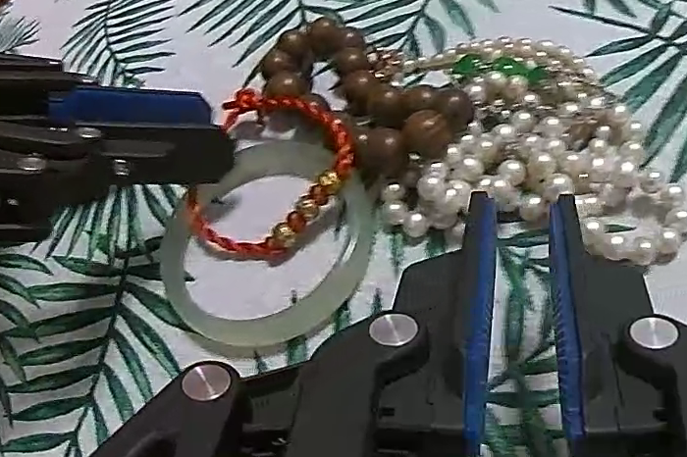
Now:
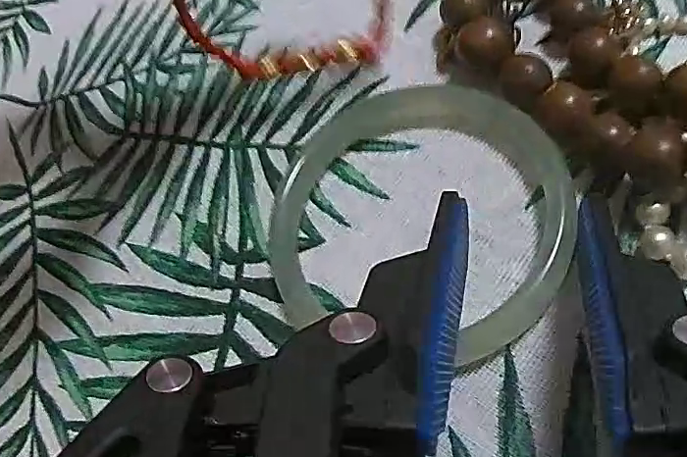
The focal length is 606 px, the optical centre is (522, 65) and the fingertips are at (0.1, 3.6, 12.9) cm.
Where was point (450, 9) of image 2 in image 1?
[264, 69]
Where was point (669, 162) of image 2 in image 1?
[392, 152]
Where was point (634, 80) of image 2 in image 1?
[384, 104]
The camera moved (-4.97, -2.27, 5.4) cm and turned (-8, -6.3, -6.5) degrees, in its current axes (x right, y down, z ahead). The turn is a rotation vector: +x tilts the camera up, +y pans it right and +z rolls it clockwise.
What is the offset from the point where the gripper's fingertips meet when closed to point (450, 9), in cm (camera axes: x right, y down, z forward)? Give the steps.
In image 1: (264, 69)
Lens distortion: too large to triangulate
Estimated depth ≈ 16.4 cm
Right of the camera = (x - centre x) × depth / focal length = (450 - 522) × 16.4 / 606 = -1.9 cm
Down from the camera = (y - centre y) × depth / focal length = (9 - 65) × 16.4 / 606 = -1.5 cm
Offset = (right, down, depth) - fingertips = (-1.9, -1.5, 16.4) - (0.1, 3.6, 12.9) = (-2.0, -5.1, 3.5) cm
Would the fingertips close on that exact spot? no
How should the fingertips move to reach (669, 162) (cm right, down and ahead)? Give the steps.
In image 1: (392, 152)
Lens distortion: small
With the camera's turn undone = (392, 152) rotated by (8, 6.3, 6.5) degrees = (457, 55)
Parallax in x = 457 - 669 = -212 px
Pixels from centre = 457 - 522 = -65 px
Depth = (focal length × move right - pixels from centre × move ahead) / parallax = (606 × (-4.97) - (-65) × 5.4) / (-212) = (-3011.82 - (-351)) / (-212) = -2660.82 / (-212) = 12.6 cm
Right of the camera = (x - centre x) × depth / focal length = (669 - 522) × 12.6 / 606 = 3.1 cm
Down from the camera = (y - centre y) × depth / focal length = (162 - 65) × 12.6 / 606 = 2.0 cm
Offset = (right, down, depth) - fingertips = (3.1, 2.0, 12.6) - (0.1, 3.6, 12.9) = (3.0, -1.6, -0.3) cm
Would the fingertips close on that exact spot? maybe
